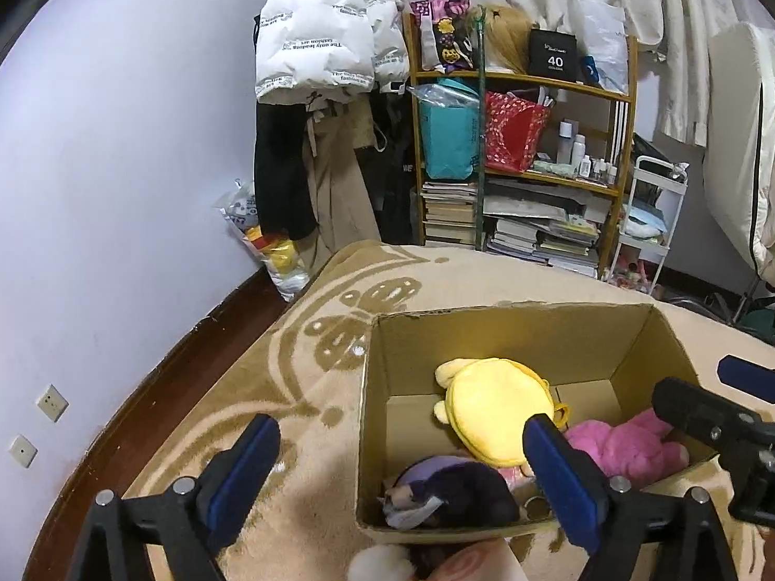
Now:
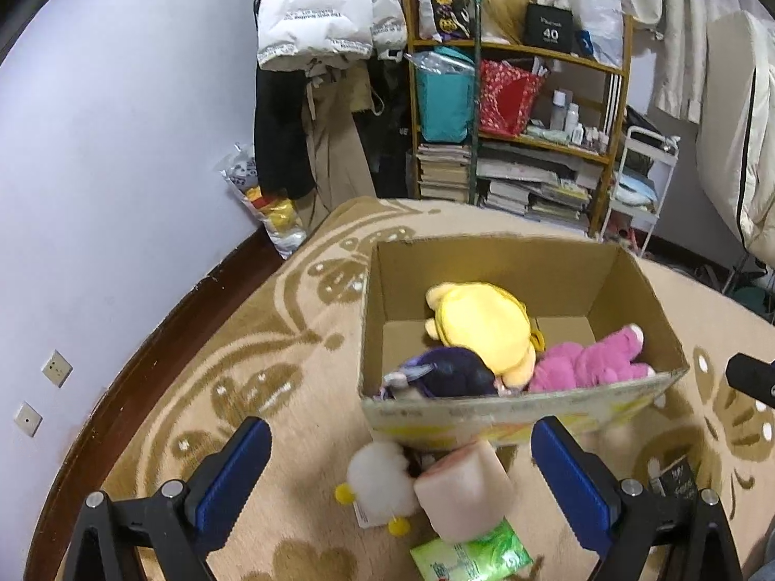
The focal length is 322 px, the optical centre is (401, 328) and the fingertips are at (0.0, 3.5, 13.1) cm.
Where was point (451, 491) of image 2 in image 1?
out of view
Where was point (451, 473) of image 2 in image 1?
out of view
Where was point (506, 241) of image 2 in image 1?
[527, 311]
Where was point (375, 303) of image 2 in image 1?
[377, 383]
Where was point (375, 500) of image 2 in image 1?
out of view
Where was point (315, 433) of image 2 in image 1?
[312, 522]
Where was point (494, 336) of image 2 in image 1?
[512, 423]
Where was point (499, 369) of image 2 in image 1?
[517, 459]
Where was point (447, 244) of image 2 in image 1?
[460, 316]
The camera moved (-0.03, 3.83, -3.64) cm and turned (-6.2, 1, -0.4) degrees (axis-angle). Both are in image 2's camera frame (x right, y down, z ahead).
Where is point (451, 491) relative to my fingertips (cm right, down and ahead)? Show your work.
Match in image 1: out of view, so can't triangulate
Depth ≈ 17.8 cm
Right of the camera ≈ 3.1 cm
Down from the camera ≈ 10.1 cm
From the fingertips = (right, down, depth) - fingertips = (3.1, 10.1, 17.8) - (0.0, 3.5, 13.1) = (3.1, 6.6, 4.7) cm
Is that point where the fingertips would close? no
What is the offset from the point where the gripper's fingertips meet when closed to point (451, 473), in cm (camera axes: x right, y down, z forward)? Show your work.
Match in image 1: out of view, so can't triangulate
Depth ≈ 18.3 cm
Right of the camera ≈ 3.1 cm
Down from the camera ≈ 9.0 cm
From the fingertips = (right, down, depth) - fingertips = (3.1, 9.0, 18.3) - (0.0, 3.5, 13.1) = (3.1, 5.5, 5.2) cm
Is that point where the fingertips would close? no
